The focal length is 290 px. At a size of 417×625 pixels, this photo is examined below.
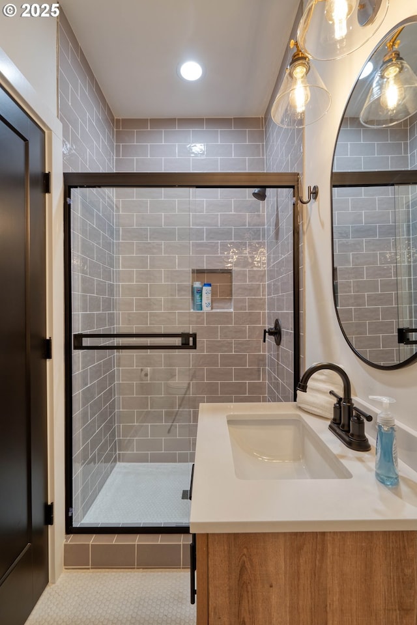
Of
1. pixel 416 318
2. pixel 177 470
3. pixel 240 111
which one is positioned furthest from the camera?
pixel 240 111

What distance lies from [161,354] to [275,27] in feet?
6.66

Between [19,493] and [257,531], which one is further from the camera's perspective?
[19,493]

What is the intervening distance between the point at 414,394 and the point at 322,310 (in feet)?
1.92

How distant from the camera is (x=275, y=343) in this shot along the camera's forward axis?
2068 millimetres

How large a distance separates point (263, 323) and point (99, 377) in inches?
51.6

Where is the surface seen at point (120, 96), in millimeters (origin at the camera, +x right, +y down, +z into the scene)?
(-674, -1648, 2221)

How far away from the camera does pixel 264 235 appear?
2410 mm

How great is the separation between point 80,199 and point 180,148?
4.00 feet

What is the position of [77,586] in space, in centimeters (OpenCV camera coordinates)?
(-61, 128, 136)

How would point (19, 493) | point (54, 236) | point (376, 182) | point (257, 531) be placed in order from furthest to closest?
point (54, 236)
point (19, 493)
point (376, 182)
point (257, 531)

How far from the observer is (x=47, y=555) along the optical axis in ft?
4.50

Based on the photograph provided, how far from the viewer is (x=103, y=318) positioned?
1.71 m

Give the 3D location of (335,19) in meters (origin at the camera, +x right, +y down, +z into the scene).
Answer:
(0.35, -0.82, 0.81)

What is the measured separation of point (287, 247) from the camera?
178 cm

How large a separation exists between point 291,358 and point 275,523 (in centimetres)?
115

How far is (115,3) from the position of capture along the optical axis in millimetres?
1520

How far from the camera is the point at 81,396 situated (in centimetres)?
168

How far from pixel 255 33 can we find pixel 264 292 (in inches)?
64.8

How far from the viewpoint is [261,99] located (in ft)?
7.39

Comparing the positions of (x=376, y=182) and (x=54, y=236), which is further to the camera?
(x=54, y=236)

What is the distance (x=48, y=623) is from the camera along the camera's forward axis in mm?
1195

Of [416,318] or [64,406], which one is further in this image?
[64,406]
